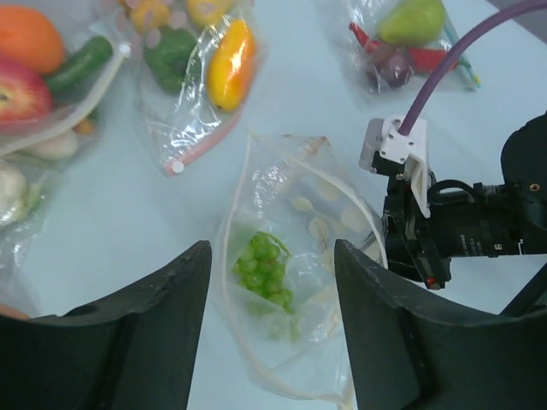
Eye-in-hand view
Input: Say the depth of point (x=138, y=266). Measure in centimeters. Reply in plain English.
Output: Seen from the camera, point (x=138, y=266) lies at a depth of 40.6 centimeters.
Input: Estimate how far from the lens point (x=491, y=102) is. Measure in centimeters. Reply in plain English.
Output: The z-distance from the camera to point (x=491, y=102) is 47.1 centimeters.
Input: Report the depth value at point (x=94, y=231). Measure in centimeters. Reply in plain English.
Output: Seen from the camera, point (x=94, y=231) lies at a depth of 42.1 centimeters.
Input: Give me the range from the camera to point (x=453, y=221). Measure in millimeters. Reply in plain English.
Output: The depth of point (x=453, y=221) is 250 millimeters.
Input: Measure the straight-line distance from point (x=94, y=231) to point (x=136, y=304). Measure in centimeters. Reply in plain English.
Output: The actual distance between point (x=94, y=231) and point (x=136, y=304) is close to 39.5 centimeters.
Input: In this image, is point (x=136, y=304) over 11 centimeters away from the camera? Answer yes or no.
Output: no
